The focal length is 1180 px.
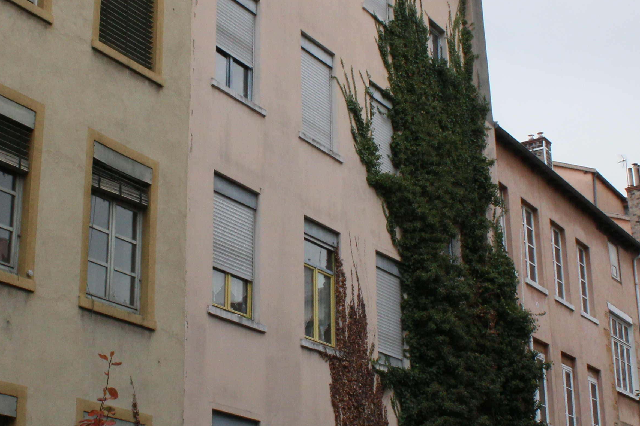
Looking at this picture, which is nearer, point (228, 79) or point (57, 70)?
point (57, 70)

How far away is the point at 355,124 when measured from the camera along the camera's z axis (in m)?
20.5

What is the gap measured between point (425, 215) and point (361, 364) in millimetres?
3535

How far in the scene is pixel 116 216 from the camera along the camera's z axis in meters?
14.7

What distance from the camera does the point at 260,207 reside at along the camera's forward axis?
17.5 m

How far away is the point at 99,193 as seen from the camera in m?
14.4

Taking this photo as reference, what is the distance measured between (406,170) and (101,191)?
823 centimetres

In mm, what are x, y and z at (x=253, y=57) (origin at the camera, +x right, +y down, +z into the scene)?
(-1038, -2417, 18238)

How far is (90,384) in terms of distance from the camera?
13.5 m

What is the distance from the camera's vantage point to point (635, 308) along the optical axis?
113 feet

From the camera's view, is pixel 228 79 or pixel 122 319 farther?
pixel 228 79

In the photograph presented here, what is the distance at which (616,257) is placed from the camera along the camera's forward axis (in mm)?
33856

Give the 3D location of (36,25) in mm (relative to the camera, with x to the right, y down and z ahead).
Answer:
(-3364, -2229, 13805)

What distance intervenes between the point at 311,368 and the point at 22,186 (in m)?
6.12

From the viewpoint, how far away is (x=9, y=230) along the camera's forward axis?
42.9 feet

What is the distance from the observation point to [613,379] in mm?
31330

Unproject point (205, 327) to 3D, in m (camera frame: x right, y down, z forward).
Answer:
(-1.52, 1.52, 15.64)

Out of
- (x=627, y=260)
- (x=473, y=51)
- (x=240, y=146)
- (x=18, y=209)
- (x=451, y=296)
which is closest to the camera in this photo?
(x=18, y=209)

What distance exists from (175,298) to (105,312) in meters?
1.52

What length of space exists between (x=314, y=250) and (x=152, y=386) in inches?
199

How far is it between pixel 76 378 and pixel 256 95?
6263mm

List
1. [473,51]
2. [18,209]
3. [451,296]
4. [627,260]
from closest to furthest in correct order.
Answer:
[18,209] < [451,296] < [473,51] < [627,260]

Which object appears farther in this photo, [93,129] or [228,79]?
[228,79]
